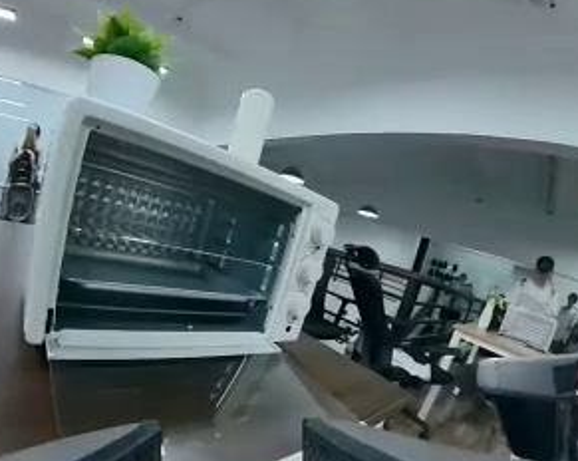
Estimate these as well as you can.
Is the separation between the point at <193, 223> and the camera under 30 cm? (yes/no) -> no
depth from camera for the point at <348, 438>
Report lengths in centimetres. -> I'd estimate 7.3 cm.
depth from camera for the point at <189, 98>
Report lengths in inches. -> Estimated at 208.2 in.
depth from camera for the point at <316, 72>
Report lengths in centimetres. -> Around 344.2 cm.
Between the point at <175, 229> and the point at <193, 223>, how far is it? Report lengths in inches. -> Looks like 1.6 in.
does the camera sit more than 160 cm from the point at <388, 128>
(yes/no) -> yes
